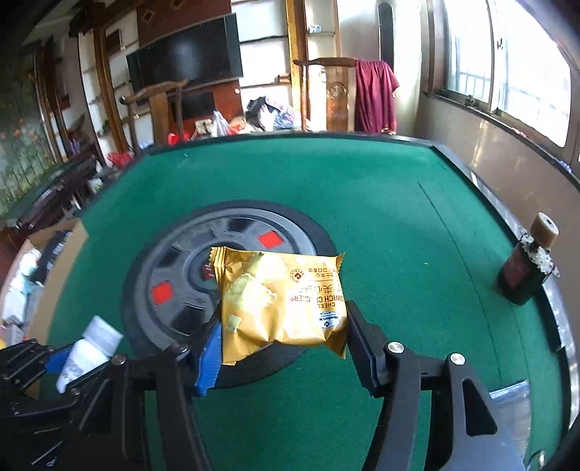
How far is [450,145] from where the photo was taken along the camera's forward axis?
115.8 centimetres

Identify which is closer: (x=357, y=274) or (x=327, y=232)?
(x=357, y=274)

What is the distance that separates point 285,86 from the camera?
5.535 ft

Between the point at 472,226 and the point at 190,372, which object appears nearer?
the point at 190,372

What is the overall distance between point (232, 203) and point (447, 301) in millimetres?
279

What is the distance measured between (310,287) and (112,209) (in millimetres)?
425

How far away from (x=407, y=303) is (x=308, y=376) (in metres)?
0.103

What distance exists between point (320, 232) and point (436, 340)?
15.9 cm

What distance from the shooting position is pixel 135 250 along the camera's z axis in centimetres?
24.3

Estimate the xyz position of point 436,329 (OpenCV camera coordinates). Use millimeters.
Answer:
(123, 70, 146)

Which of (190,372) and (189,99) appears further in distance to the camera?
(189,99)

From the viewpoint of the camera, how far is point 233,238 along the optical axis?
0.239 metres

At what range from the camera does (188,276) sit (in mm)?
205

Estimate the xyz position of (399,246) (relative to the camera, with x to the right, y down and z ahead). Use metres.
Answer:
(0.118, 0.001, 0.216)

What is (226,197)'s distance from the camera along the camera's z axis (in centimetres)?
30.7

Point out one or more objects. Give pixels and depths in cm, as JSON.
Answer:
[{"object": "yellow cracker packet", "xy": [286, 301], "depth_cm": 10.1}]

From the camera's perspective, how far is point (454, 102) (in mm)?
978

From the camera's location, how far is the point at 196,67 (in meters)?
1.436
